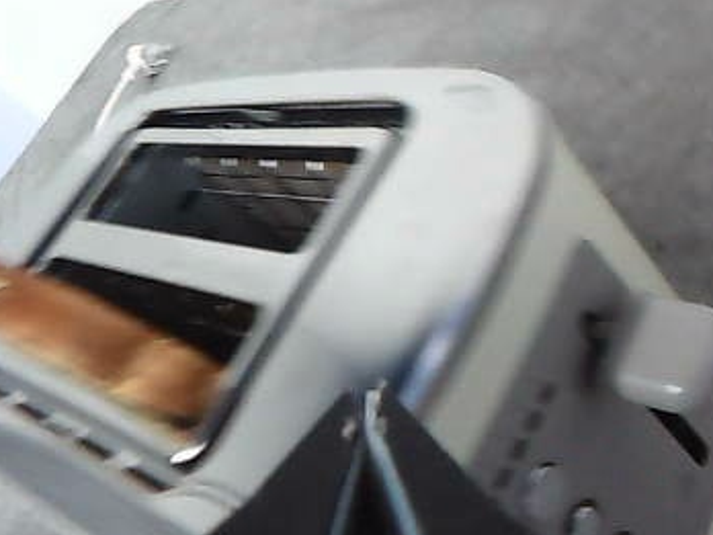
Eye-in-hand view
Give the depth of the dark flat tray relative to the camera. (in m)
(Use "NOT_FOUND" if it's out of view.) NOT_FOUND
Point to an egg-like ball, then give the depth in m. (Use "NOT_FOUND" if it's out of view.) NOT_FOUND
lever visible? yes
